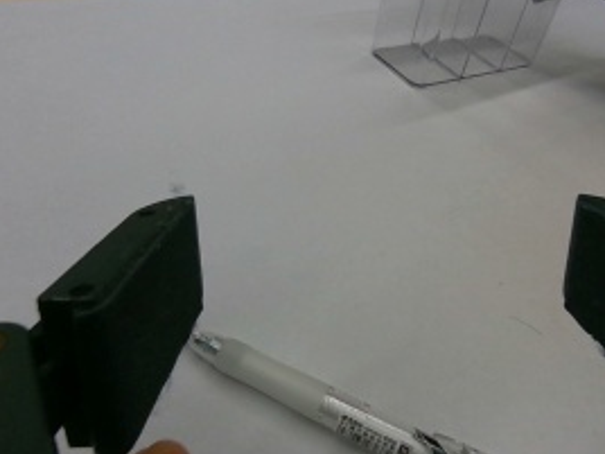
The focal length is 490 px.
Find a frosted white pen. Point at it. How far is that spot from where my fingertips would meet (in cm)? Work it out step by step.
Where the fingertips would meet: pixel (386, 220), depth: about 11.4 cm
Frosted white pen: pixel (344, 414), depth: about 15.6 cm
Forward = object depth - fingertip depth = 15.6 - 11.4 = 4.2 cm
Right of the fingertips: about -1.0 cm
Down from the fingertips: about 6.5 cm
Distance = sqrt(forward^2 + right^2 + down^2) = sqrt(4.2^2 + (-1.0)^2 + 6.5^2) = 7.8 cm
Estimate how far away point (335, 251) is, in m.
0.216
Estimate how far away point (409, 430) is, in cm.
15.5
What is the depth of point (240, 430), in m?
0.154
